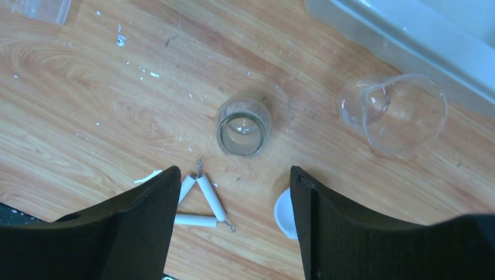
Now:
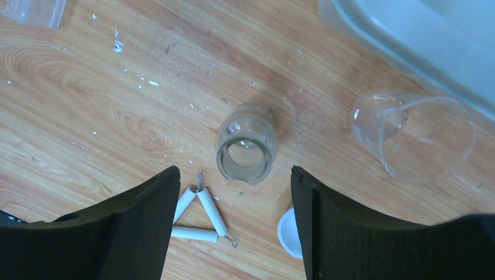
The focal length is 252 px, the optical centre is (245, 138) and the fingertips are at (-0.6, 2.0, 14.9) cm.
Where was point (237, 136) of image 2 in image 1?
[236, 112]
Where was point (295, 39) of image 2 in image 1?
[285, 31]
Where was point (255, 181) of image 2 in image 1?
[252, 155]
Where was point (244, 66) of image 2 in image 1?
[239, 57]
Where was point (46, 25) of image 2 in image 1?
[53, 21]
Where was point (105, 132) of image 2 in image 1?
[108, 123]
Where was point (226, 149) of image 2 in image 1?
[225, 125]
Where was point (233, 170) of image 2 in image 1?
[231, 146]
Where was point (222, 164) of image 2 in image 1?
[222, 139]
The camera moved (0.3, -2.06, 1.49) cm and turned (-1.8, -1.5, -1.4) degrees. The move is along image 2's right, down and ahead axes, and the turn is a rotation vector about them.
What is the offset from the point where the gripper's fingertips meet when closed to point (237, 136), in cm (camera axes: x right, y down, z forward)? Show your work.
In image 1: (236, 112)
Lens distortion: small
With the camera's turn undone = (236, 112) rotated by (1.8, 1.5, 1.4) degrees = (243, 104)
Shift in y = 104 − 136 = -32 px
Pixels from centre = 104 − 138 = -34 px
Depth = (focal length × move down − pixels from centre × move ahead) / shift = (252 × (-2.06) − (-34) × 1.49) / (-32) = (-519.12 − (-50.66)) / (-32) = -468.46 / (-32) = 14.6 cm
Right of the camera = (x − centre x) × depth / focal length = (237 − 245) × 14.6 / 252 = -0.5 cm
Down from the camera = (y − centre y) × depth / focal length = (136 − 138) × 14.6 / 252 = -0.1 cm
Offset = (right, down, depth) − fingertips = (-0.5, -0.1, 14.6) − (-0.6, 2.0, 14.9) = (0.1, -2.1, -0.3) cm
If I closed now, would that point be between the fingertips? maybe
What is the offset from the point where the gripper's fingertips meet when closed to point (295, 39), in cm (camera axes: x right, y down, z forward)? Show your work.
In image 1: (285, 31)
Lens distortion: small
With the camera's turn undone = (285, 31) rotated by (1.8, 1.5, 1.4) degrees = (295, 22)
Shift in y = 22 − 39 = -17 px
Pixels from centre = 22 − 138 = -116 px
Depth = (focal length × move down − pixels from centre × move ahead) / shift = (252 × (-2.06) − (-116) × 1.49) / (-17) = (-519.12 − (-172.84)) / (-17) = -346.28 / (-17) = 20.4 cm
Right of the camera = (x − centre x) × depth / focal length = (295 − 245) × 20.4 / 252 = 4.0 cm
Down from the camera = (y − centre y) × depth / focal length = (39 − 138) × 20.4 / 252 = -8.0 cm
Offset = (right, down, depth) − fingertips = (4.0, -8.0, 20.4) − (-0.6, 2.0, 14.9) = (4.6, -10.0, 5.5) cm
If I closed now, would that point be between the fingertips? no
